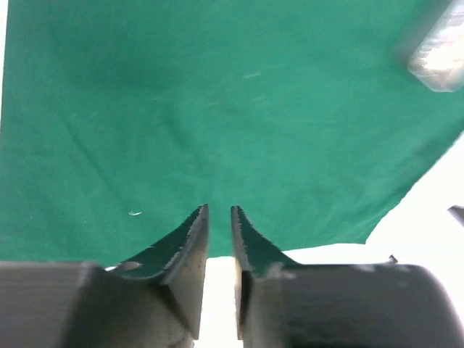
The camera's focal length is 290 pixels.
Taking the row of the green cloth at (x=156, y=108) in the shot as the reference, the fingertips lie below it.
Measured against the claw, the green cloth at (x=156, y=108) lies left.
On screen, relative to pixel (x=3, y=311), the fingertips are higher.
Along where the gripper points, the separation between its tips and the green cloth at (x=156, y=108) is 0.088 meters.
